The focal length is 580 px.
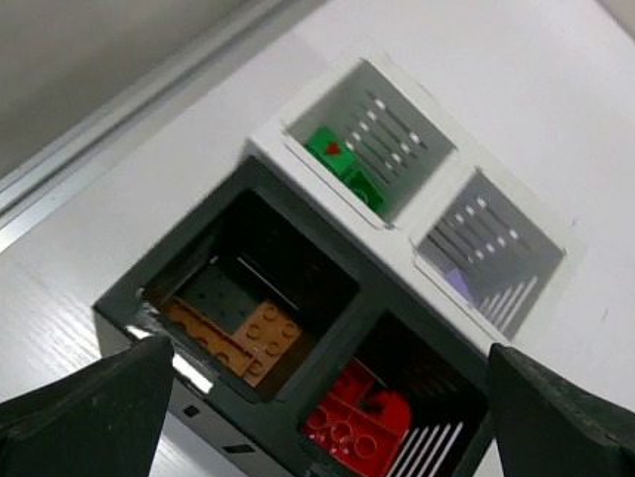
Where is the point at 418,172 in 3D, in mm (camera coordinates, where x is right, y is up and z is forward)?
(65, 42, 372)

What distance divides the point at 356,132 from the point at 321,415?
18.1cm

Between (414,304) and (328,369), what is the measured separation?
2.29 inches

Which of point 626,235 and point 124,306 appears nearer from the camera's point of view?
point 124,306

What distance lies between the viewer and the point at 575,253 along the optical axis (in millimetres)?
341

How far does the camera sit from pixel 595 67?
0.61m

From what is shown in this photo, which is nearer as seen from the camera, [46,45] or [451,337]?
[451,337]

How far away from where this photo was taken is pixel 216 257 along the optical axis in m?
0.38

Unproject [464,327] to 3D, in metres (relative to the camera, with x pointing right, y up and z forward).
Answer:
(0.077, -0.047, 0.297)

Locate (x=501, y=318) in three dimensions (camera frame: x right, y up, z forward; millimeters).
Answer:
(112, -49, 344)

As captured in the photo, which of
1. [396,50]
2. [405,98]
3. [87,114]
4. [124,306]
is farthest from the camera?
[396,50]

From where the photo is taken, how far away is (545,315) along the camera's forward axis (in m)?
0.32

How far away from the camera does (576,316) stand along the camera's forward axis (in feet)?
1.60

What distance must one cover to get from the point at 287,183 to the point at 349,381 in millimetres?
135

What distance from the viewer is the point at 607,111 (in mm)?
591

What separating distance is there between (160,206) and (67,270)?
0.244 ft

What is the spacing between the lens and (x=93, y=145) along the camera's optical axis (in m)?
0.43

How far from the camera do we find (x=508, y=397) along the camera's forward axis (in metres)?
0.12

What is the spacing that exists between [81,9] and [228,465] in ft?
0.97

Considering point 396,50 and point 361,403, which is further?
point 396,50

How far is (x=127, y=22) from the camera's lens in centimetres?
41.7

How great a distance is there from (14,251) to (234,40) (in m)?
0.25

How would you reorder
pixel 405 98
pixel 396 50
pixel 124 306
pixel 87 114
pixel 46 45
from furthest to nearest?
pixel 396 50
pixel 87 114
pixel 46 45
pixel 405 98
pixel 124 306
